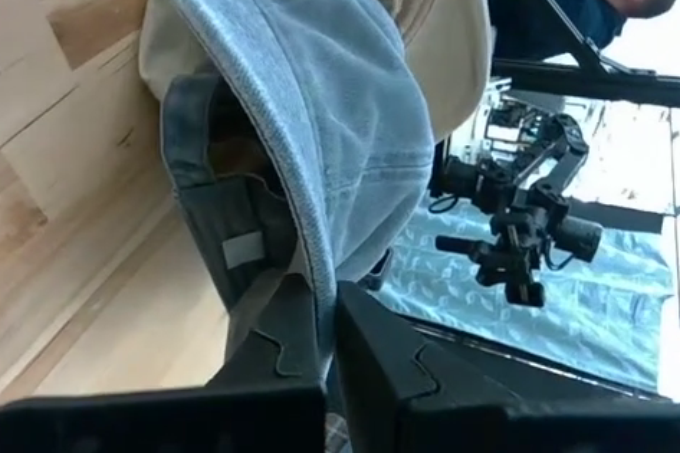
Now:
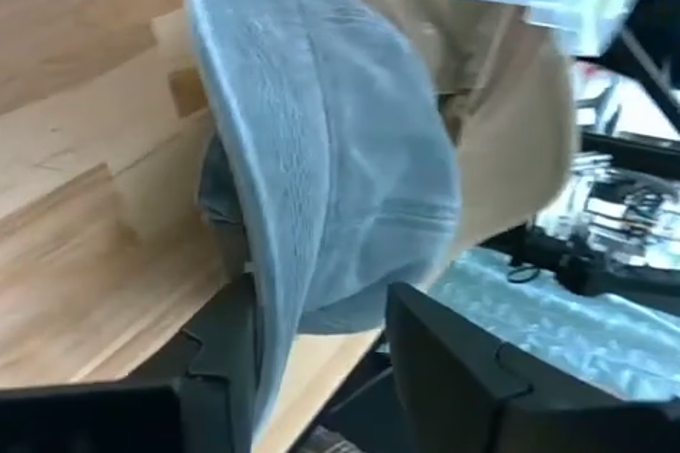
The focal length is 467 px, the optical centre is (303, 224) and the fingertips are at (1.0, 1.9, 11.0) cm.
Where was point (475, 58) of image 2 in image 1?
out of view
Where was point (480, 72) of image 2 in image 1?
out of view
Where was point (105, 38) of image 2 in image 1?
out of view
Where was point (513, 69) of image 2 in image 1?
out of view
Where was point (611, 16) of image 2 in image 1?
out of view
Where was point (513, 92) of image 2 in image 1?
[428, 12]
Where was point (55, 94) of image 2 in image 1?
out of view
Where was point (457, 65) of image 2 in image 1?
out of view
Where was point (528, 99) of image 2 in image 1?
[442, 17]
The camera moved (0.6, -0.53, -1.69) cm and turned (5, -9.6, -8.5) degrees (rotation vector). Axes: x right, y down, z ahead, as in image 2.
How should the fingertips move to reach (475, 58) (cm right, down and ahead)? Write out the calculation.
In image 1: out of view, so can't triangulate
Estimated depth ≈ 26.7 cm
Right of the camera = (x - centre x) × depth / focal length = (475 - 303) × 26.7 / 467 = 9.8 cm
Down from the camera = (y - centre y) × depth / focal length = (58 - 224) × 26.7 / 467 = -9.5 cm
Offset = (right, down, depth) - fingertips = (9.8, -9.5, 26.7) - (1.0, 1.9, 11.0) = (8.8, -11.4, 15.7) cm
Between the fingers? no
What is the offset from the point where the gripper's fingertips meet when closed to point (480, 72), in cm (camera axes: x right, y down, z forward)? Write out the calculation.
In image 1: out of view, so can't triangulate
Estimated depth ≈ 26.8 cm
Right of the camera ≈ 10.3 cm
Down from the camera ≈ -8.8 cm
Offset = (right, down, depth) - fingertips = (10.3, -8.8, 26.8) - (1.0, 1.9, 11.0) = (9.3, -10.7, 15.8) cm
Between the fingers? no
